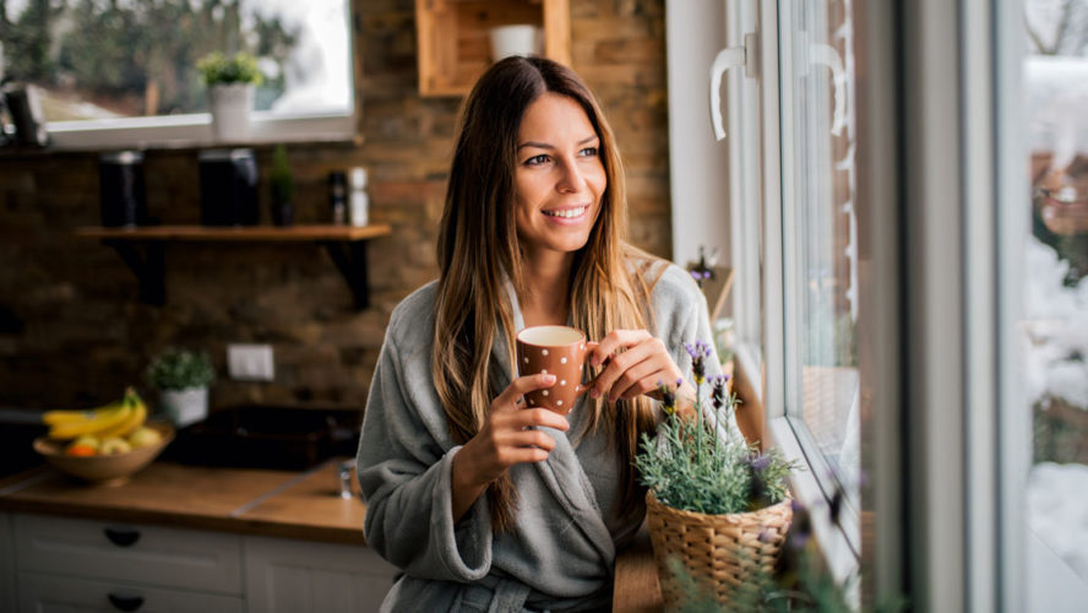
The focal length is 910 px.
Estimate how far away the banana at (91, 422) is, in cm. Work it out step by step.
Edges: (48, 436), (133, 409)
Actual size: about 24.5 cm
Apparent size = sqrt((133 - 48)^2 + (436 - 409)^2) = 89 px
Distance = focal length * actual size / apparent size = 910 * 24.5 / 89 = 250.5 cm
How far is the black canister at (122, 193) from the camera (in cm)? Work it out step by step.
Edges: (121, 151), (124, 227)
Actual size: about 23.3 cm
Apparent size = sqrt((124 - 121)^2 + (227 - 151)^2) = 76 px
Distance = focal length * actual size / apparent size = 910 * 23.3 / 76 = 279.0 cm
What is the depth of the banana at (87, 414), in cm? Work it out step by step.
Edges: (41, 419), (117, 409)
Actual size: about 21.6 cm
Apparent size = sqrt((117 - 41)^2 + (419 - 409)^2) = 77 px
Distance = focal length * actual size / apparent size = 910 * 21.6 / 77 = 255.3 cm
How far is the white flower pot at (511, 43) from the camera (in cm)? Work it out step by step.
Edges: (489, 45), (540, 36)
Actual size: about 12.9 cm
Apparent size = sqrt((540 - 489)^2 + (45 - 36)^2) = 52 px
Distance = focal length * actual size / apparent size = 910 * 12.9 / 52 = 225.8 cm
